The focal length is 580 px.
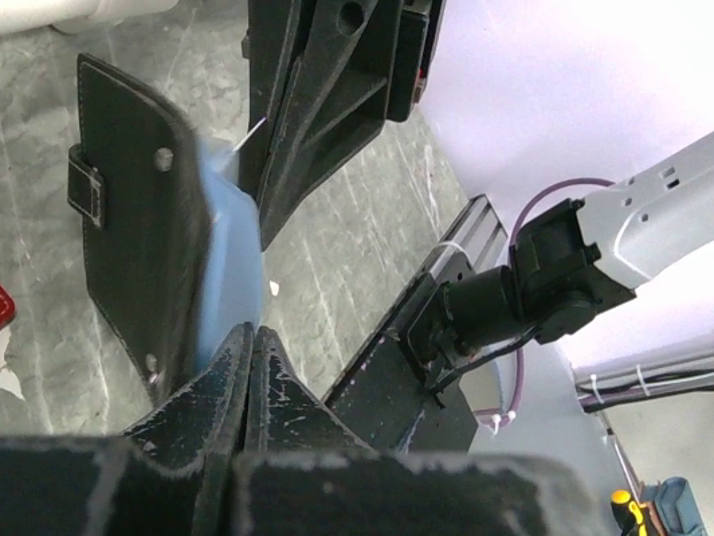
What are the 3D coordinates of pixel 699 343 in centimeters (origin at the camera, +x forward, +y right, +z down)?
(76.0, 41.3, 9.2)

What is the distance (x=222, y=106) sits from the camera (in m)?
0.382

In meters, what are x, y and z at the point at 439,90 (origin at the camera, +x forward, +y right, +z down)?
(0.755, 0.102, -0.225)

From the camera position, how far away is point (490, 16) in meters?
0.701

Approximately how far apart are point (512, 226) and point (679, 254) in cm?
37.8

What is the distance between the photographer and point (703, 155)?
15.92 inches

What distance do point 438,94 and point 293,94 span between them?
1.984 feet

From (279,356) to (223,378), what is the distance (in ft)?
0.056

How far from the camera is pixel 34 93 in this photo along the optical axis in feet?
0.852

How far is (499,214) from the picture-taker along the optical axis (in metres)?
0.800

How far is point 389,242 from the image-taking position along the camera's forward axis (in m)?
0.516

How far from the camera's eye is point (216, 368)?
0.349 ft

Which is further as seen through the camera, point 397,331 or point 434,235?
point 434,235

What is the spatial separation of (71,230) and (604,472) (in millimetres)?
738

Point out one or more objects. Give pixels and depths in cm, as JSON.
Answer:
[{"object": "light blue inner leaf", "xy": [231, 261], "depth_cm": 14.0}]

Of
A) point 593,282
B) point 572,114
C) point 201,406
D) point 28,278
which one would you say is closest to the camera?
point 201,406

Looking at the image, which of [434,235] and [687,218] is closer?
[687,218]

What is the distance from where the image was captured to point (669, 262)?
0.431 meters
